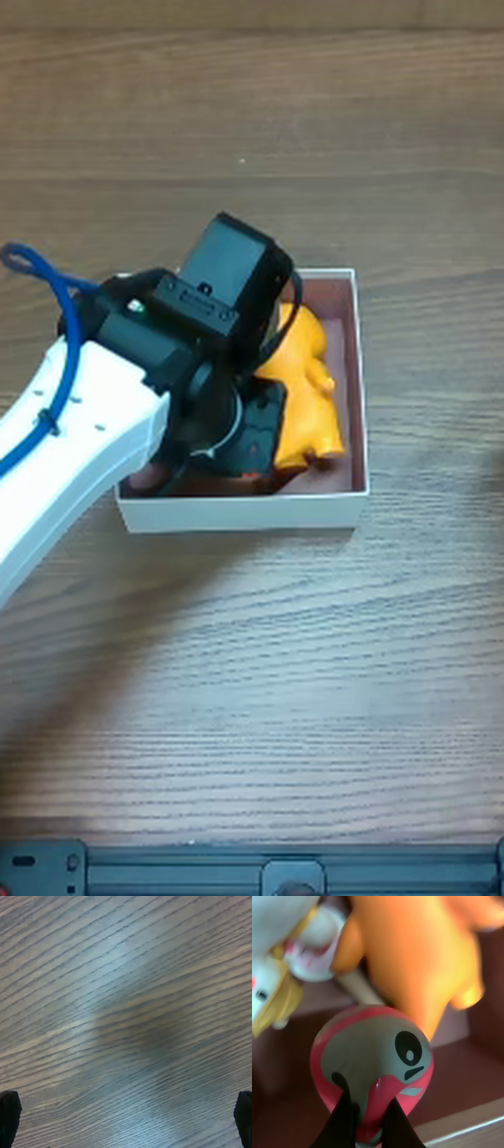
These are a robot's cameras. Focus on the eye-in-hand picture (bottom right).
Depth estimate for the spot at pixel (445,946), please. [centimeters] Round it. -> Maybe 12 centimeters.
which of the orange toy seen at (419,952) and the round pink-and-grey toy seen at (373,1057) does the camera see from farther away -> The orange toy is the farther one.
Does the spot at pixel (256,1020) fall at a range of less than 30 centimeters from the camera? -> yes
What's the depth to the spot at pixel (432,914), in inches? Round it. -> 4 inches from the camera.
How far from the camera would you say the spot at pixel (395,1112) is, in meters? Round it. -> 0.07 meters or so.
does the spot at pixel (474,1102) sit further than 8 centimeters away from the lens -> yes
